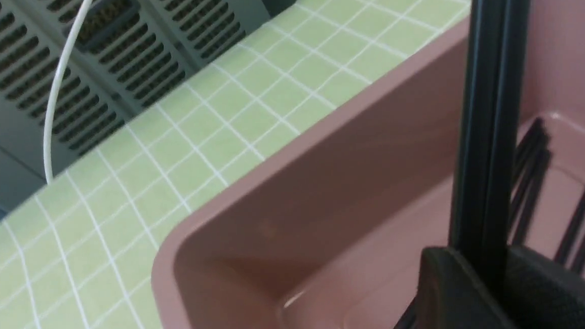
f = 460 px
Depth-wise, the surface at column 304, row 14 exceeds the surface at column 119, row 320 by 127 mm.
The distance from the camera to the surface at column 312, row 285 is 284 mm.
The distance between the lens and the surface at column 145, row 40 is 470 mm.
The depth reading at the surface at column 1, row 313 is 375 mm.
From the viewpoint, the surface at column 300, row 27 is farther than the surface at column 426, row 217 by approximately 162 mm.
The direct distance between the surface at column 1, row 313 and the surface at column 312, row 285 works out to 272 mm.
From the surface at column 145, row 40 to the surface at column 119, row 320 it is 281 mm.
